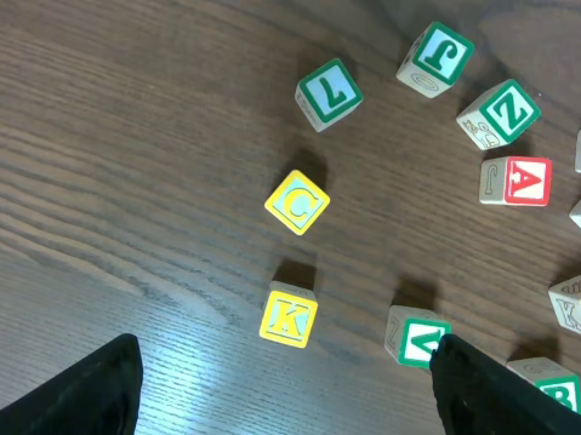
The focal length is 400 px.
To shrink the gap between the block at pixel (442, 49) and the yellow cube at pixel (296, 204), which way in the picture should the block at pixel (442, 49) be slid, left or right?

left

If a zoomed-in crop is centered on the block at pixel (442, 49) and I want it on the yellow cube at pixel (296, 204) instead, which way do I slide the crop, left or right?

left

Which of the block at pixel (442, 49) or the yellow cube at pixel (296, 204) has the larger y coordinate if y increases upward in the image?

the block

With y measured upward from the image's bottom edge, which of the yellow cube at pixel (296, 204) or the block at pixel (442, 49) comes first when sorting by y ascending?

the yellow cube

